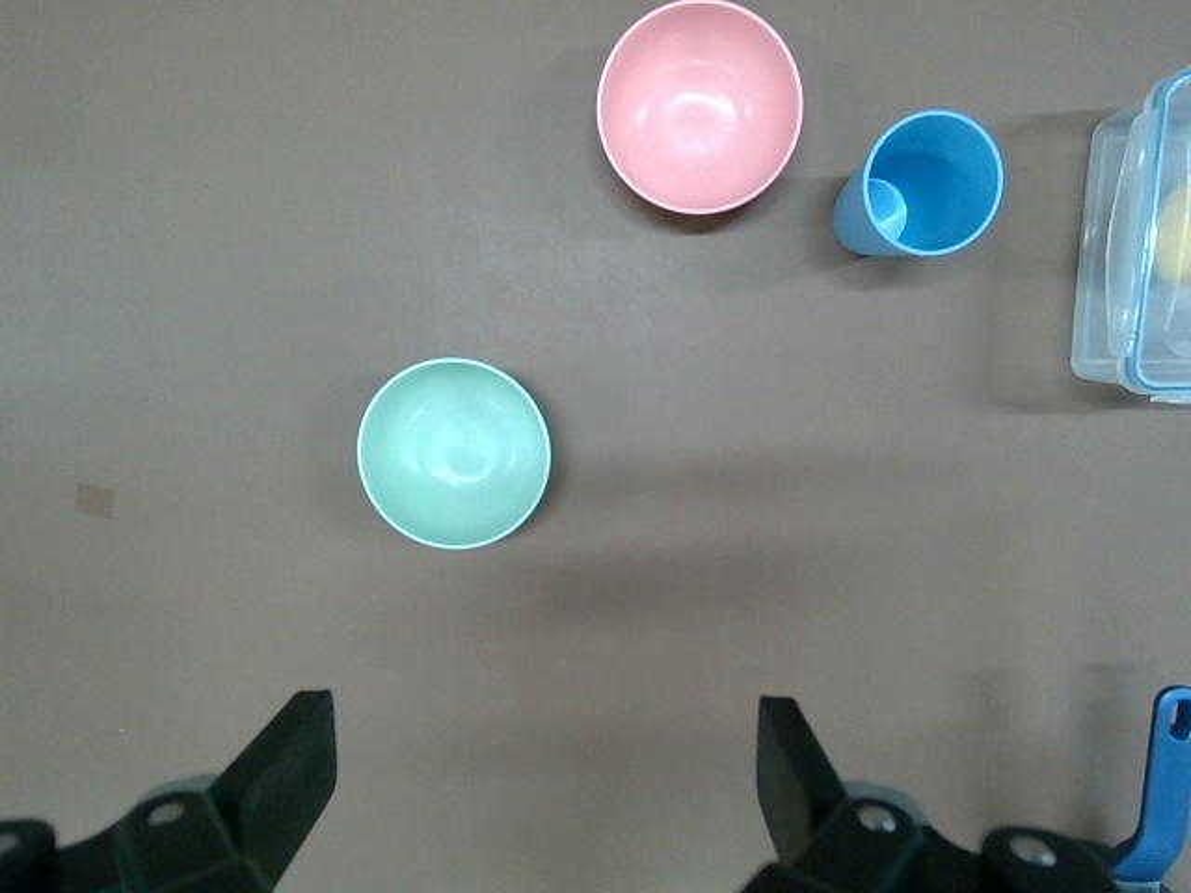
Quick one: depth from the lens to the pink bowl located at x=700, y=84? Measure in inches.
19.7 in
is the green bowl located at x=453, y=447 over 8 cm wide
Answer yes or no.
yes
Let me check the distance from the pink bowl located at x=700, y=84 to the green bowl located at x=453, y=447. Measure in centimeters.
31.6 cm
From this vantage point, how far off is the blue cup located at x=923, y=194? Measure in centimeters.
49.9 cm
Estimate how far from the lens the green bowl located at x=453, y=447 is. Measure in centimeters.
55.0 cm
